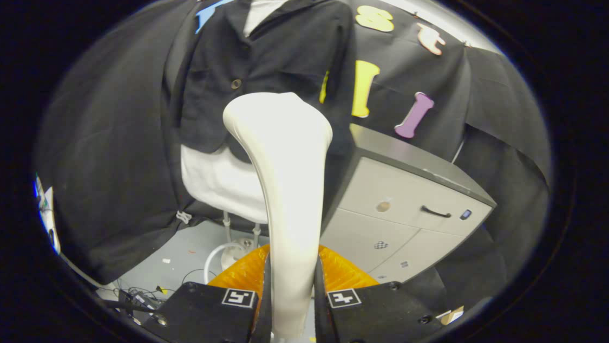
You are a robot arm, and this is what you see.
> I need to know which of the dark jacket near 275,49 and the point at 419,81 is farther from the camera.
The point at 419,81.
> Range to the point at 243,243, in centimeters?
94.8 cm.
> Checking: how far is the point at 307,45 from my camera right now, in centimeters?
29.3 cm.
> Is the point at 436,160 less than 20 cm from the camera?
Nope.
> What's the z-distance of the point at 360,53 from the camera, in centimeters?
58.6 cm.
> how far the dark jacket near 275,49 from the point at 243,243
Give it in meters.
1.101 m.
